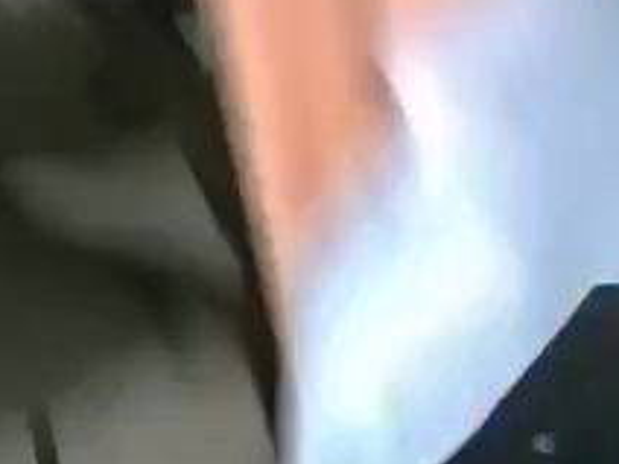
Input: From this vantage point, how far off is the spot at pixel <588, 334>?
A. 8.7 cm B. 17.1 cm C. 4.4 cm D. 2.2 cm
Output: A
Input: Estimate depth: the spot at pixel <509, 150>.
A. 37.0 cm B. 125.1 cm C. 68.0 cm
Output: A
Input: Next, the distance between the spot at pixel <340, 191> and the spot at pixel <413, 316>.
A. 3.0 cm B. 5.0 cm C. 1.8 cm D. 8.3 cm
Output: D
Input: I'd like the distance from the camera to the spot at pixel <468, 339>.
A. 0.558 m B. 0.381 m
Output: B
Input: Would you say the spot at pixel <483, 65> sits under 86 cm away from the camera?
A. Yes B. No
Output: A
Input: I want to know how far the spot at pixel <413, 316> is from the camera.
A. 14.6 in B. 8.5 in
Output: A
